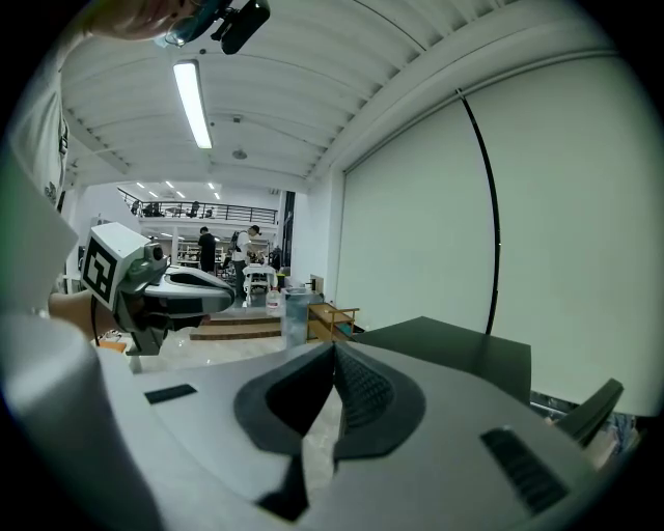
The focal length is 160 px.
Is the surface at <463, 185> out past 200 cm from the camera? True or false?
False.
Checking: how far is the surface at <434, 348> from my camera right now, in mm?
310 mm.
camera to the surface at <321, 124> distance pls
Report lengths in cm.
162.2 cm.
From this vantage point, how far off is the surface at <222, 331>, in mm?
2151 mm.
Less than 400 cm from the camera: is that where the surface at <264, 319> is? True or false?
True.
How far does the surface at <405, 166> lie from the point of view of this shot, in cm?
126.6 cm.
